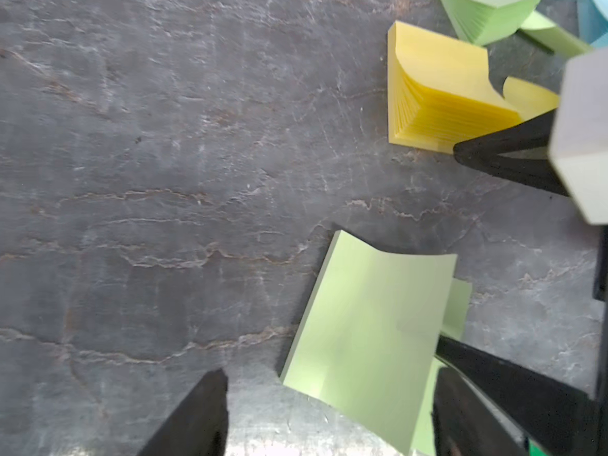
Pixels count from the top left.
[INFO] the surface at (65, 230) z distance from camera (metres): 0.16
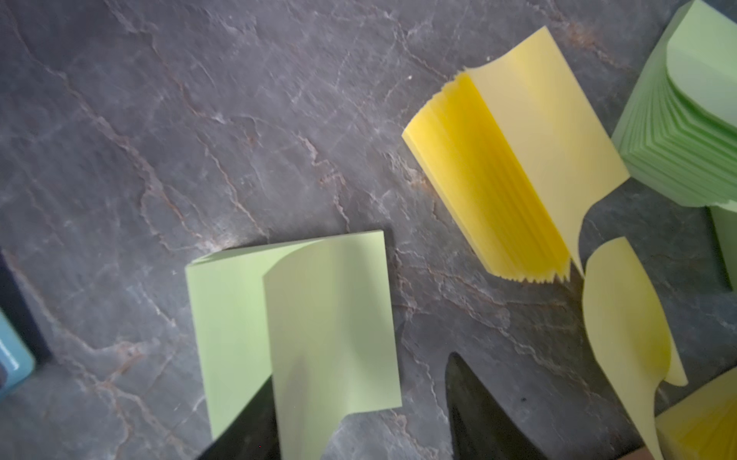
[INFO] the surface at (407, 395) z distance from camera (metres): 0.13
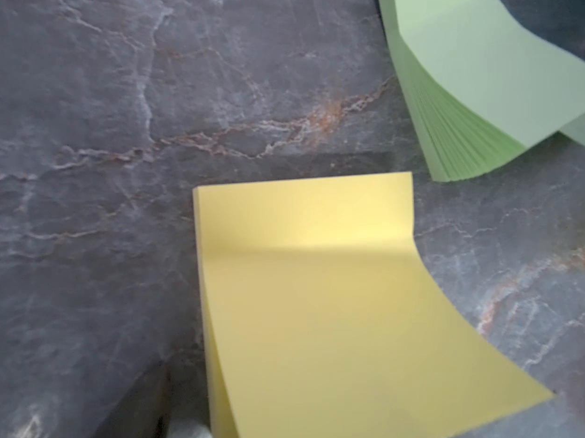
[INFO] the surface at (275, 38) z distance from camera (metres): 0.11
